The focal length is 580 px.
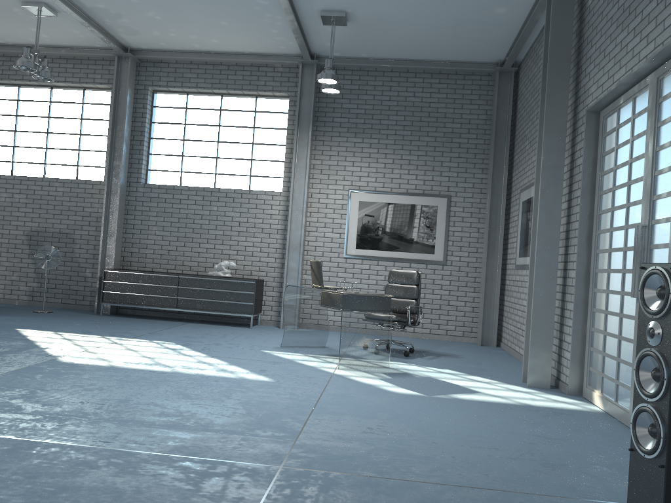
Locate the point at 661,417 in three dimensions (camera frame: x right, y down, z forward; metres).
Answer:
(0.85, 0.44, 1.52)

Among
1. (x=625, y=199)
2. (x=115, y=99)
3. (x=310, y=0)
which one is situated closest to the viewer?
(x=625, y=199)

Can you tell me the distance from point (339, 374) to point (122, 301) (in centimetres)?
441

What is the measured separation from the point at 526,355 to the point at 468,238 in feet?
10.4

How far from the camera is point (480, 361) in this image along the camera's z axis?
6.64 m

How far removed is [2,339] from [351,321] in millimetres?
3465

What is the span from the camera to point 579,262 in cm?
505

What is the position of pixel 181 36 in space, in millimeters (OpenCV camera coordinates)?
(-2142, -3000, 8099)

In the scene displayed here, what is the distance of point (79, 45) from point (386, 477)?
8.41m

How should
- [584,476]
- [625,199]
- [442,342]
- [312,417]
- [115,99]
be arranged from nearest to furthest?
1. [584,476]
2. [312,417]
3. [625,199]
4. [442,342]
5. [115,99]

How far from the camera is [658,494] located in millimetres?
1511

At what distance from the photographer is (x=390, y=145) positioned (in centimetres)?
856

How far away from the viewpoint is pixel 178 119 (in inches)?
358

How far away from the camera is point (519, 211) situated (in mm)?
7424

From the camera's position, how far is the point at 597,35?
16.1ft

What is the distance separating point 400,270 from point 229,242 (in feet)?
9.75

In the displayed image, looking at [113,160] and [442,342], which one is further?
[113,160]

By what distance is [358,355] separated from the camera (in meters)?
5.55

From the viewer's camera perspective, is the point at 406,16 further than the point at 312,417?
Yes

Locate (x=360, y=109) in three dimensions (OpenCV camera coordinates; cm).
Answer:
(37, -212, 863)

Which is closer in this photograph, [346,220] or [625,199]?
[625,199]

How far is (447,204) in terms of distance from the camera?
8.44m

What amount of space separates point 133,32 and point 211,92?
139cm
